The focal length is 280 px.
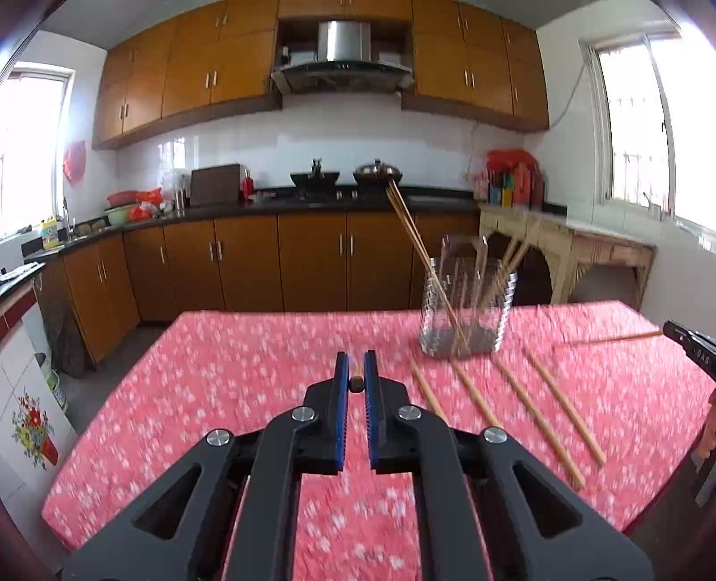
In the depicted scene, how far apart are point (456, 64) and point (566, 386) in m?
1.925

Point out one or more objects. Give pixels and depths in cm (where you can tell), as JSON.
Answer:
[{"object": "wire chopstick holder", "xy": [465, 308]}, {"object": "pink flowered tablecloth", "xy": [251, 357], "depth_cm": 38.2}, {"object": "wooden chopstick", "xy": [356, 383]}]

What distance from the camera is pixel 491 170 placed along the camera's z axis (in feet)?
5.959

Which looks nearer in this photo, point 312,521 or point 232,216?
point 312,521

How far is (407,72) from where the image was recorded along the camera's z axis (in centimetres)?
124.4

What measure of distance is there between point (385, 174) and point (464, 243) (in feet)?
4.256

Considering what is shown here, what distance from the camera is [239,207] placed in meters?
1.447

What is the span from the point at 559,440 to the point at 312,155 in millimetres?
2014

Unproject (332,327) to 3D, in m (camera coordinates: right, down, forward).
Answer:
(-0.044, 0.064, 0.476)

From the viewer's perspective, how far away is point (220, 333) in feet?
1.437

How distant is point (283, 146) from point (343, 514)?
2.053m

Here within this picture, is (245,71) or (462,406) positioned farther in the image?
(245,71)

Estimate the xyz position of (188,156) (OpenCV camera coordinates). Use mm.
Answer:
(-1315, -1049, 1670)

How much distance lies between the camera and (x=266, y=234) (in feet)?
4.656

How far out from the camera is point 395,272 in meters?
1.571

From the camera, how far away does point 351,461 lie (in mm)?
230

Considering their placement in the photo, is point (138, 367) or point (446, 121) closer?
point (138, 367)

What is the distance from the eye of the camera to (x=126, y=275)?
1.371 metres
